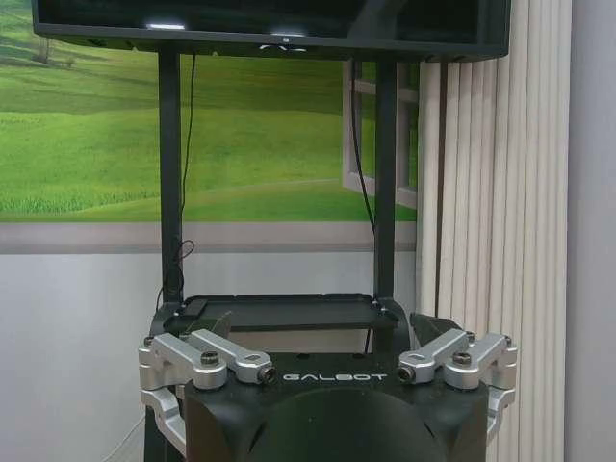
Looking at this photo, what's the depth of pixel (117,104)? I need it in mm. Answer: Estimated at 979 millimetres.
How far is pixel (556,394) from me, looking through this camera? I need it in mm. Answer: The camera is 956 millimetres from pixel (556,394).
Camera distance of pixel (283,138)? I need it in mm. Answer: Its depth is about 1011 millimetres.
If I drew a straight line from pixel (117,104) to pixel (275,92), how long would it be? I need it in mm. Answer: Around 414 millimetres.
